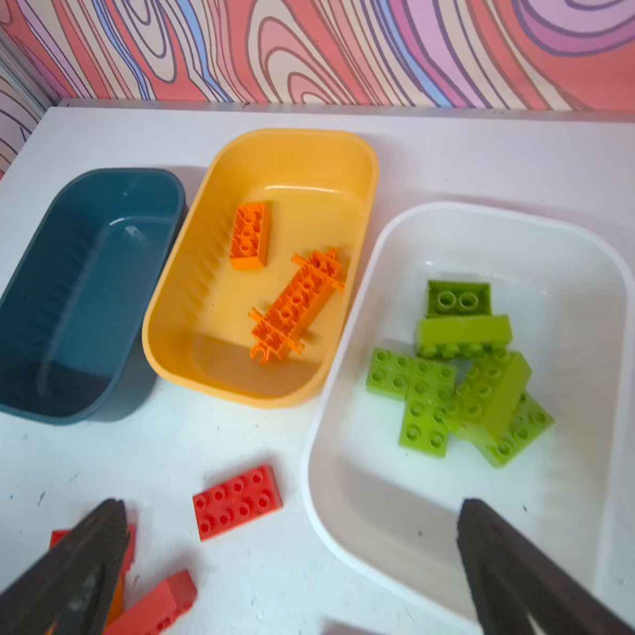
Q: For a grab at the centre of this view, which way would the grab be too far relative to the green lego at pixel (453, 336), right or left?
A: Left
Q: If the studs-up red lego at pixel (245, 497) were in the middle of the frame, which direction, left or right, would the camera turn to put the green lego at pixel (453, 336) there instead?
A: Right
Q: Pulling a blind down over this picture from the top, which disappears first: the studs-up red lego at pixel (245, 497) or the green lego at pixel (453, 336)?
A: The green lego
